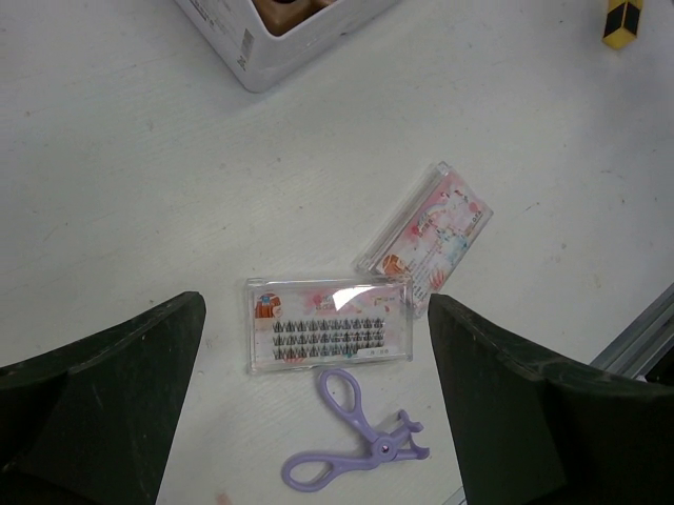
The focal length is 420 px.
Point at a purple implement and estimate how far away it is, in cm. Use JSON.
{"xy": [384, 449], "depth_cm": 29.1}
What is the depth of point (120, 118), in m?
0.270
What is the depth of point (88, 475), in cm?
8.2
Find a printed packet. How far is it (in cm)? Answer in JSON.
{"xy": [428, 239], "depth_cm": 32.3}
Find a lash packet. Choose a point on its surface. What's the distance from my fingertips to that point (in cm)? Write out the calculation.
Where the fingertips would meet: at (314, 303), depth ≈ 14.9 cm
Lash packet: at (328, 324), depth ≈ 29.4 cm
Forward = object depth − fingertip depth = 29.4 − 14.9 = 14.5 cm
Right of the fingertips ≈ 0.5 cm
Down from the fingertips ≈ 3.2 cm
Distance = √(forward² + right² + down²) = √(14.5² + 0.5² + 3.2²) = 14.9 cm
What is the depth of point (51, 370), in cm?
7.8
